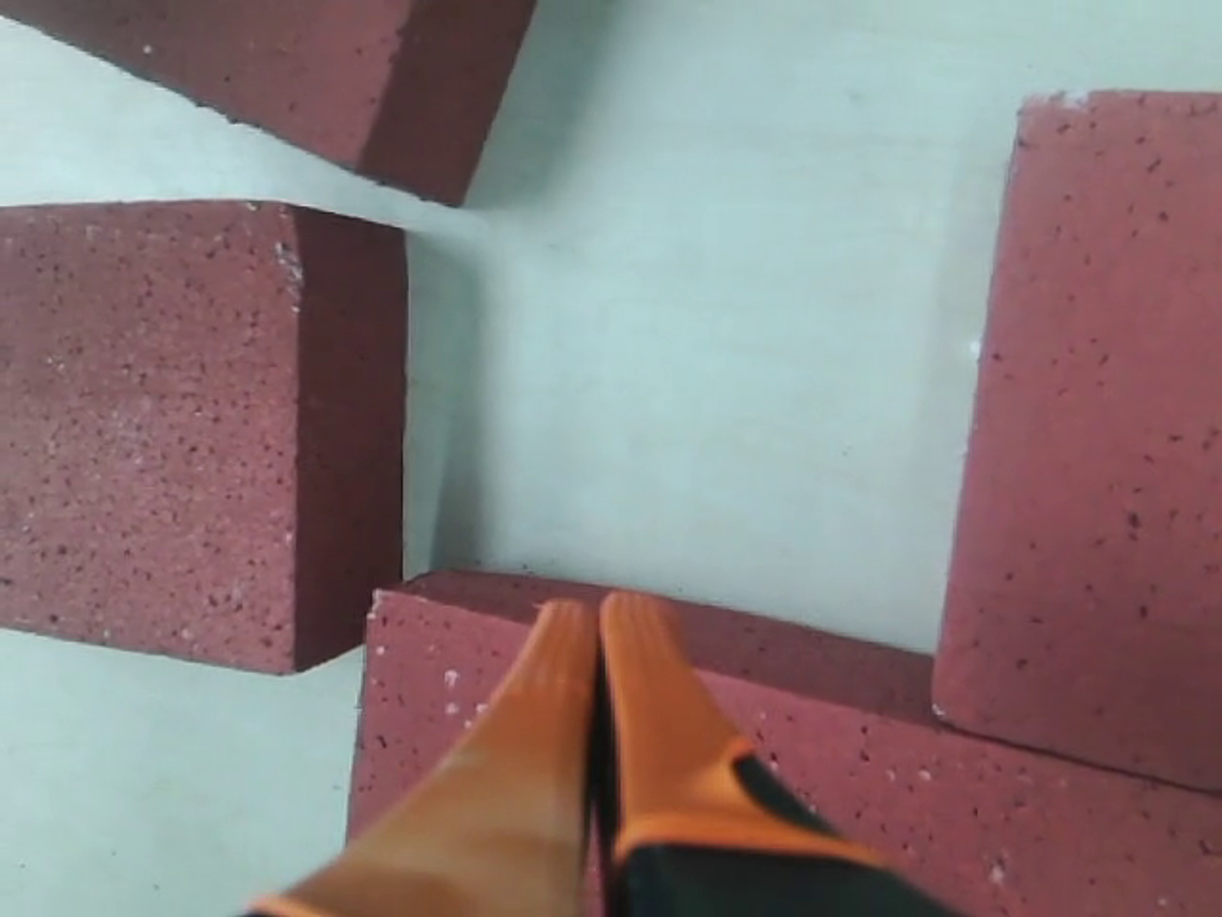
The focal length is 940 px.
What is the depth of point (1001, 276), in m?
0.173
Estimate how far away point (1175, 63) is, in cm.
20.4
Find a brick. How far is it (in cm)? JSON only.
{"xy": [201, 354], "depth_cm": 23.9}
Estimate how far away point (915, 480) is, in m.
0.226
